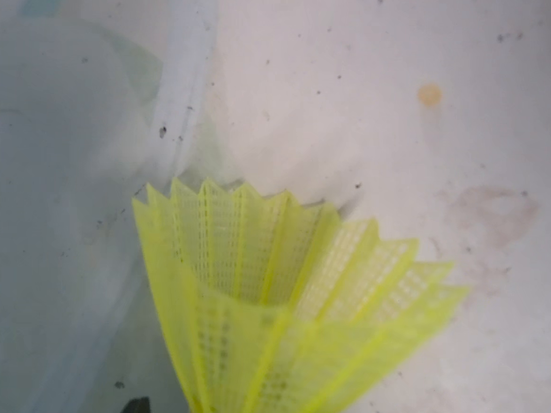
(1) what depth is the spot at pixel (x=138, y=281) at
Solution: 3.8 inches
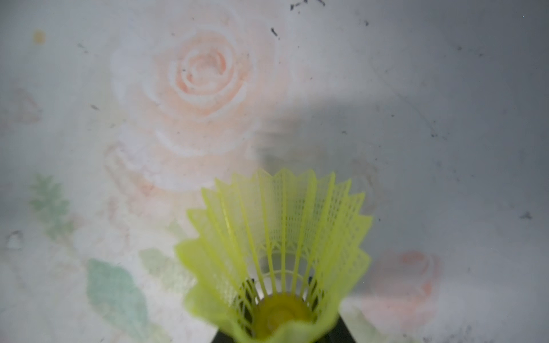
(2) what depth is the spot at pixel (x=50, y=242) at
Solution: 4.3 inches
